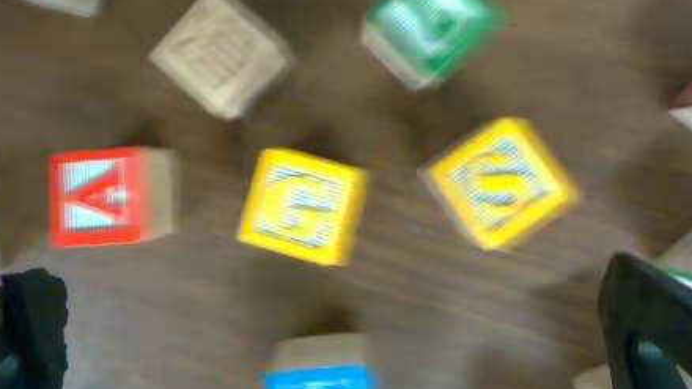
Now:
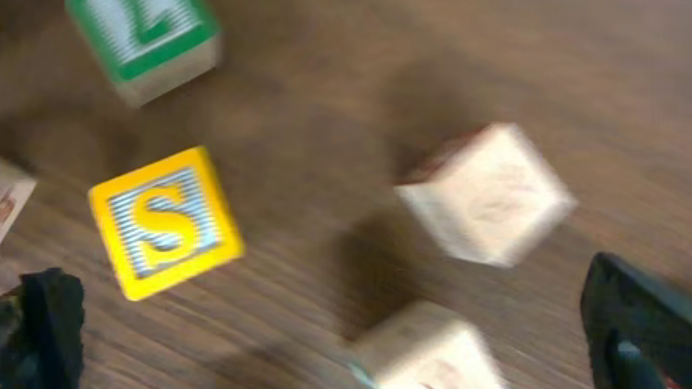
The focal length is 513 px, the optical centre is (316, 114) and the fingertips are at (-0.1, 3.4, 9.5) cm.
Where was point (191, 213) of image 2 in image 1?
[520, 172]
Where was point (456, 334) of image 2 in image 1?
out of view
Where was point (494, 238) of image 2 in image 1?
out of view
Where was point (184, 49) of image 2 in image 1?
[475, 33]
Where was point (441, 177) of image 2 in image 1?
out of view
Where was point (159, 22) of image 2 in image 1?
[443, 16]
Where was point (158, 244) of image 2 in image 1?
[499, 202]
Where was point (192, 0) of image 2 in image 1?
out of view
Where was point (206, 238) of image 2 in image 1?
[537, 189]
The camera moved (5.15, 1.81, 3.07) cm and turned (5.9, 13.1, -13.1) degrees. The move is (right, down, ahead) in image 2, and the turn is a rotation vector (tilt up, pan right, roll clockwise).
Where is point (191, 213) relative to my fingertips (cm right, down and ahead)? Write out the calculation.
Same point in image 1: (520, 172)
Lens distortion: small
Corrected for the turn = (520, 172) rotated by (-5.9, -13.1, 13.1) degrees = (374, 251)
Shift in x = 374 - 191 = 183 px
Pixels from centre = 374 - 316 = 58 px
Depth = (focal length * move right - pixels from centre * move ahead) / shift = (513 * 5.15 - 58 * 3.07) / 183 = (2641.95 - 178.06) / 183 = 2463.89 / 183 = 13.5 cm
Right of the camera = (x - centre x) * depth / focal length = (191 - 316) * 13.5 / 513 = -3.3 cm
Down from the camera = (y - centre y) * depth / focal length = (213 - 114) * 13.5 / 513 = 2.6 cm
From the fingertips = (right, down, depth) - fingertips = (-3.3, 2.6, 13.5) - (-0.1, 3.4, 9.5) = (-3.2, -0.8, 4.0) cm
Would the fingertips close on that exact spot? no
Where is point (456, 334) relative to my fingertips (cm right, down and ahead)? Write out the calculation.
Same point in image 1: out of view, so can't triangulate
Depth by eye ≈ 13.9 cm
Right of the camera = (x - centre x) * depth / focal length = (456 - 316) * 13.9 / 513 = 3.8 cm
Down from the camera = (y - centre y) * depth / focal length = (334 - 114) * 13.9 / 513 = 6.0 cm
From the fingertips = (right, down, depth) - fingertips = (3.8, 6.0, 13.9) - (-0.1, 3.4, 9.5) = (3.9, 2.6, 4.4) cm
Would the fingertips close on that exact spot? no
